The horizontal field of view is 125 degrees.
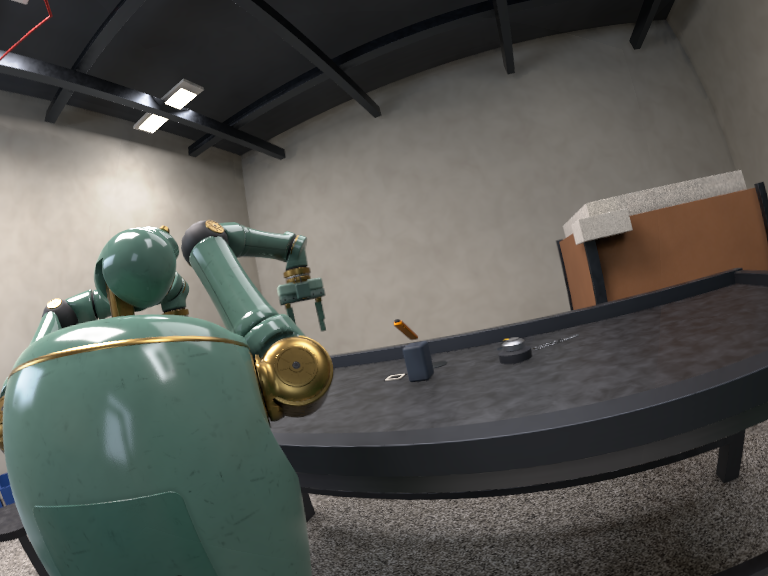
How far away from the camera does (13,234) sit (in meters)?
2.306

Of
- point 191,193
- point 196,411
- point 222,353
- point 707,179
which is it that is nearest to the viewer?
point 196,411

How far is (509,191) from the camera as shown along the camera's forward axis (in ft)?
15.144

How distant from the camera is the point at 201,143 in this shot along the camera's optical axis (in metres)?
4.838

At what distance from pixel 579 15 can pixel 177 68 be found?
5705mm

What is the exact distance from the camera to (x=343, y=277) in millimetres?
5644

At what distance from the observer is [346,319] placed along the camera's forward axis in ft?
18.586

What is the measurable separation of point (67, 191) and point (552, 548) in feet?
18.103

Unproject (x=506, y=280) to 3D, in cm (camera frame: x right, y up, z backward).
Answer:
(170.5, 10.4, -471.0)

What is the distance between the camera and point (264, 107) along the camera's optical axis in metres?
4.378

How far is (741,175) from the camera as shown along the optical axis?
121.2 cm

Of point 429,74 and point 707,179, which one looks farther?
point 429,74

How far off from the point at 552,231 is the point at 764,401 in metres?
4.596

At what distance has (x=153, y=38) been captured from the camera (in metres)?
2.697

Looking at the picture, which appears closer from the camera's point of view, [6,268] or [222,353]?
[222,353]

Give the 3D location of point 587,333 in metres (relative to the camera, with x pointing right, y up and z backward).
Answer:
(0.734, -0.164, -1.120)

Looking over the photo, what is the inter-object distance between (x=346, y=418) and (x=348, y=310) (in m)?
4.787

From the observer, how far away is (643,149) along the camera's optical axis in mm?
3808

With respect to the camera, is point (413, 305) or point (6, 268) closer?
point (6, 268)

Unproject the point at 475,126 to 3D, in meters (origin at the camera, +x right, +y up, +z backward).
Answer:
(1.352, 2.386, -4.720)

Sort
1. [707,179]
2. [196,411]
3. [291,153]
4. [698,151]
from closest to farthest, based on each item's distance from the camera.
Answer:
[196,411]
[707,179]
[698,151]
[291,153]

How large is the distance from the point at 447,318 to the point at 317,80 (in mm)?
3806

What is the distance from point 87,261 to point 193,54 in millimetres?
2866
